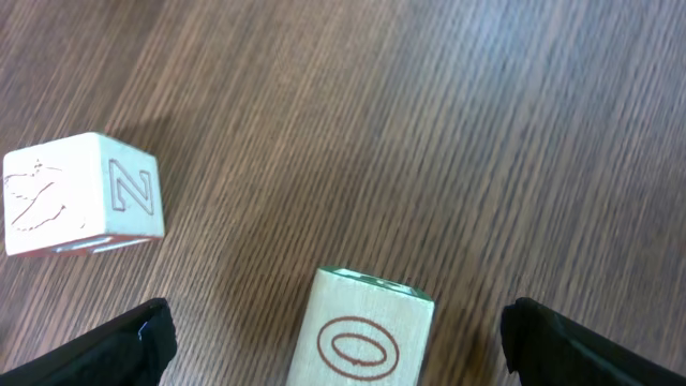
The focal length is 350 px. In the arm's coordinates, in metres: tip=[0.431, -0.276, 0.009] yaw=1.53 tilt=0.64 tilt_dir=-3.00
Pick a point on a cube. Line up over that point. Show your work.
Cube: pixel (366, 327)
Where the gripper would land: (340, 316)
Gap right in the image ≈ 0.007 m
Gap up in the image ≈ -0.002 m
Image right, in the arm's axes = (cos(yaw), sin(yaw)) = (cos(1.53), sin(1.53)) = (0.041, 0.999)
Image up, in the arm's axes = (-sin(yaw), cos(yaw)) = (-0.999, 0.041)
Move = gap right × image right + gap up × image up = 0.007 × (0.041, 0.999) + (-0.002) × (-0.999, 0.041) = (0.002, 0.007) m
New position = tip + move = (0.431, -0.276) + (0.002, 0.007) = (0.433, -0.269) m
Length of the move = √(0.002² + 0.007²) = 0.007 m
Already lined up (within 0.02 m)? 0.007 < 0.02, so yes
